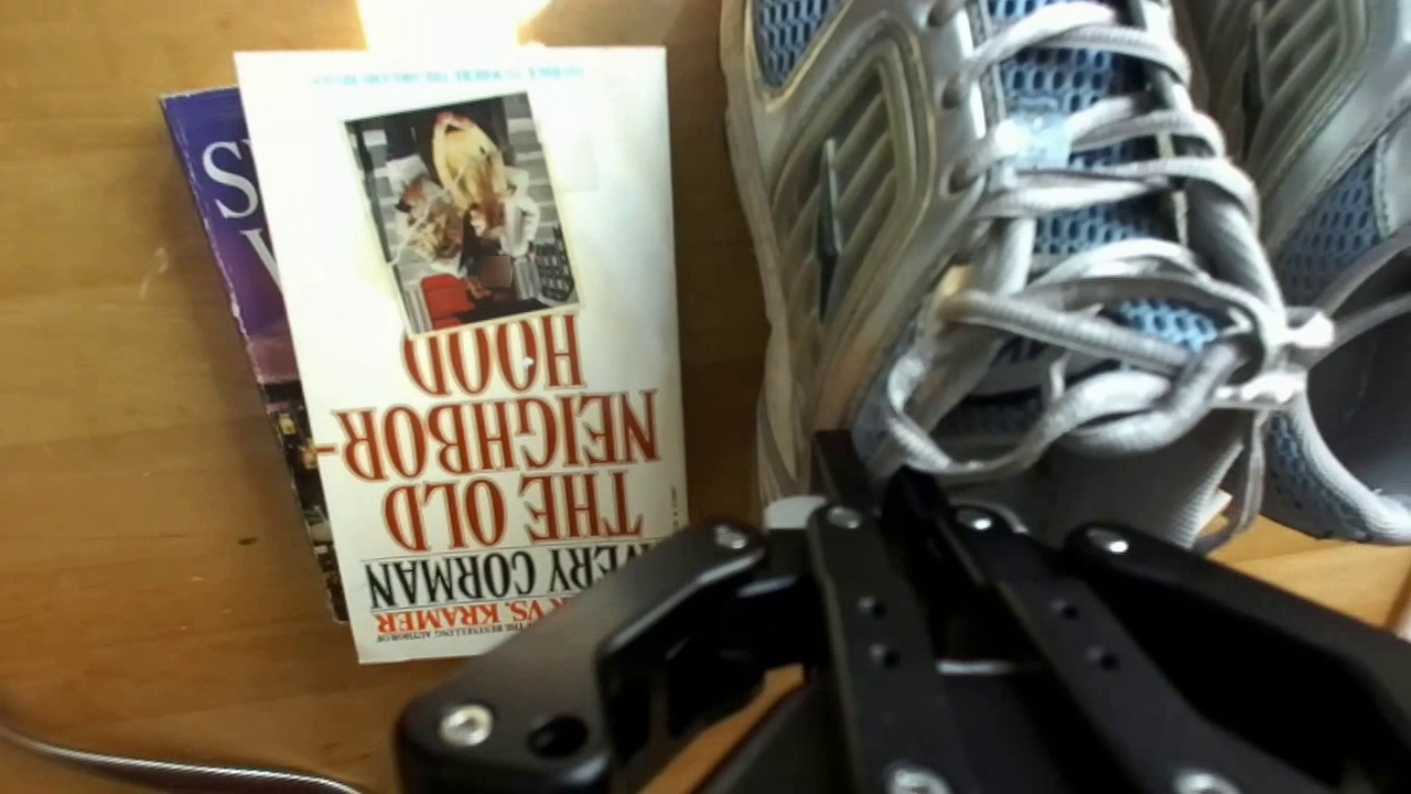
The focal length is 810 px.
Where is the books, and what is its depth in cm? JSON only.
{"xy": [485, 365], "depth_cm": 22.8}
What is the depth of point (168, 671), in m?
0.301
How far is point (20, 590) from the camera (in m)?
0.286
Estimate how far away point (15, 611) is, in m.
0.288
